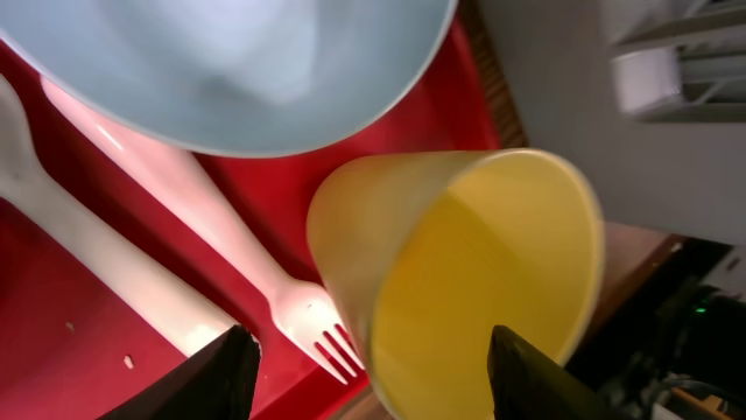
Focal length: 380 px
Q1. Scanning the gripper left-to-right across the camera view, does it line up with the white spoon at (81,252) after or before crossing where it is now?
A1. Before.

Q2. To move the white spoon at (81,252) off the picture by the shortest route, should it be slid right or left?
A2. Left.

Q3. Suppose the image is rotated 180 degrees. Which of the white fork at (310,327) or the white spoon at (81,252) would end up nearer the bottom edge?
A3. The white spoon.

